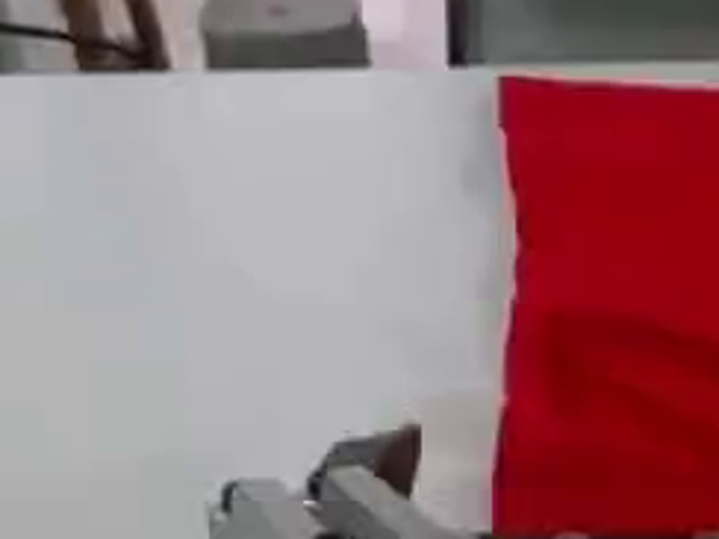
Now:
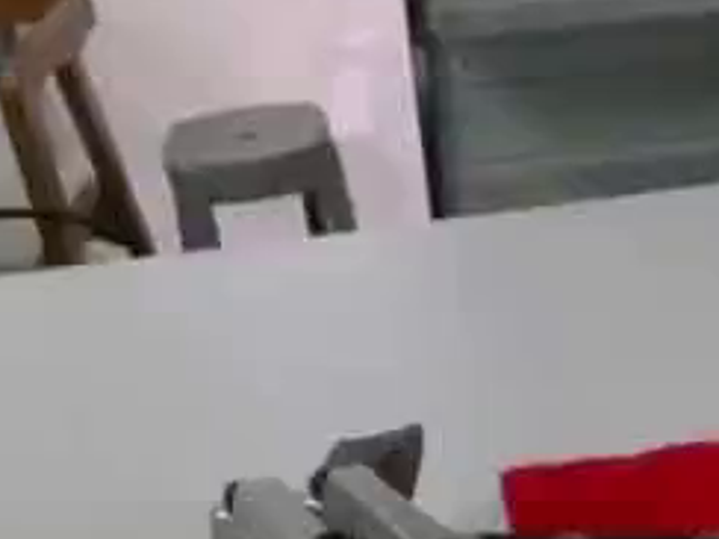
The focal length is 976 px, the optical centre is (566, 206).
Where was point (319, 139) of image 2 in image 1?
[349, 21]
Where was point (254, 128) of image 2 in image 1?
[287, 4]
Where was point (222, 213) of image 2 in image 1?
hidden
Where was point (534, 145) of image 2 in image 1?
[555, 49]
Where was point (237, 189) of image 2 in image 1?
[266, 58]
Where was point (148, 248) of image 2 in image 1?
hidden
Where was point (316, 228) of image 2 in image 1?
hidden
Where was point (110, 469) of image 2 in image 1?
[167, 220]
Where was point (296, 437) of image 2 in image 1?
[322, 211]
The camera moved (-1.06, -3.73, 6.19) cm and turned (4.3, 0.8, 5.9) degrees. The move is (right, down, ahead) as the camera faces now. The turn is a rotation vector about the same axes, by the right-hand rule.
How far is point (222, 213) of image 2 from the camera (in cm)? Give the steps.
Same point in image 1: hidden, so can't triangulate
Depth ≈ 168.5 cm
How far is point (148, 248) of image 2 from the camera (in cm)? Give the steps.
Same point in image 1: hidden, so can't triangulate
Depth ≈ 146.1 cm
